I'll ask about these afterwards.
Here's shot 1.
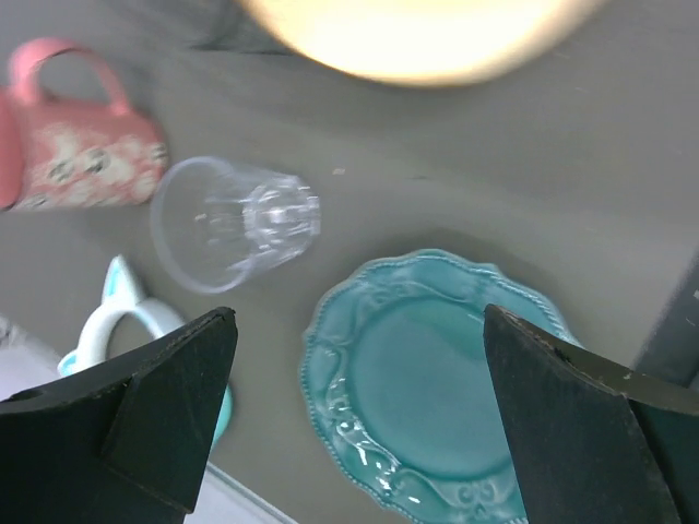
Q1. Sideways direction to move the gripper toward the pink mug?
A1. left

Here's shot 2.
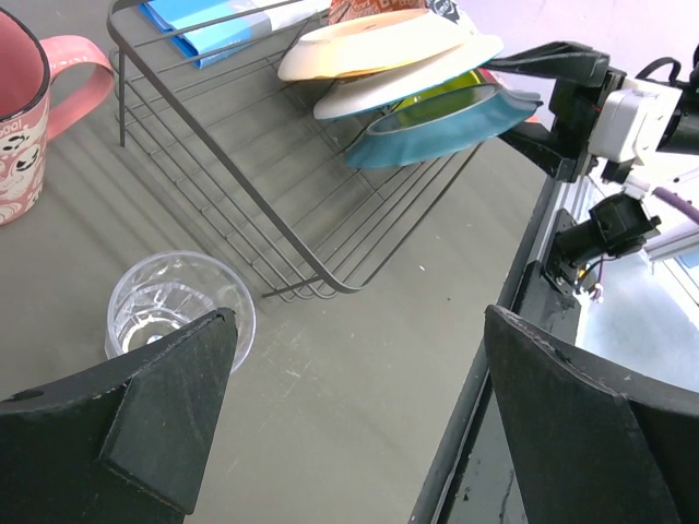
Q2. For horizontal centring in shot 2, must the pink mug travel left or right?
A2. right

